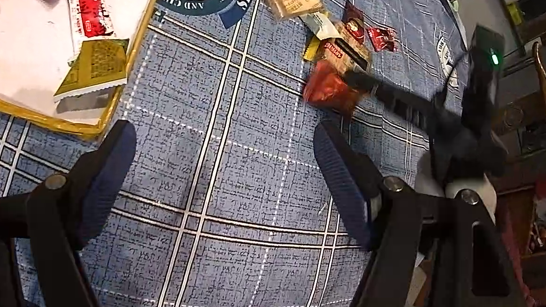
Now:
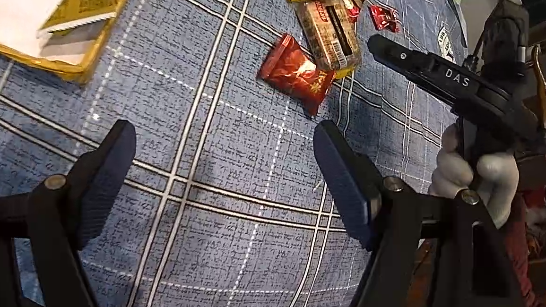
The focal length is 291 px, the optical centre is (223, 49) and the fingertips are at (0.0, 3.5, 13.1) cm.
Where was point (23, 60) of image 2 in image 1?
[43, 124]
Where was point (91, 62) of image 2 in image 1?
[108, 121]
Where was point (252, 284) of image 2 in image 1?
[265, 301]
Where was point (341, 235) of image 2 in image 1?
[347, 252]
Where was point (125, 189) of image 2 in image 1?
[145, 227]
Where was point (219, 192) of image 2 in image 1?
[231, 223]
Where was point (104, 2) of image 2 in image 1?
[114, 67]
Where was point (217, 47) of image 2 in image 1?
[222, 90]
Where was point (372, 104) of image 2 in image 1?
[373, 126]
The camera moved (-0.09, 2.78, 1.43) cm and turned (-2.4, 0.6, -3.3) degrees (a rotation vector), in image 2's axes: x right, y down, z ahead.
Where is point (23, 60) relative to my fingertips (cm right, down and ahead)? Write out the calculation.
Match in image 1: (43, 124)
Lens distortion: too large to triangulate
Depth by eye ≈ 13.7 cm
Right of the camera ≈ -11.4 cm
Down from the camera ≈ 0.6 cm
Offset = (right, down, depth) − fingertips = (-11.4, 0.6, 13.7) − (0.0, 3.5, 13.1) = (-11.4, -2.9, 0.6) cm
If I closed now, would that point be between the fingertips? no
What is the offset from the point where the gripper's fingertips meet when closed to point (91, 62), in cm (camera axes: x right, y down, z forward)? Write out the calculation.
Match in image 1: (108, 121)
Lens distortion: too large to triangulate
Depth by eye ≈ 15.8 cm
Right of the camera ≈ -7.7 cm
Down from the camera ≈ 0.8 cm
Offset = (right, down, depth) − fingertips = (-7.7, 0.8, 15.8) − (0.0, 3.5, 13.1) = (-7.7, -2.7, 2.7) cm
If I closed now, would that point be between the fingertips? no
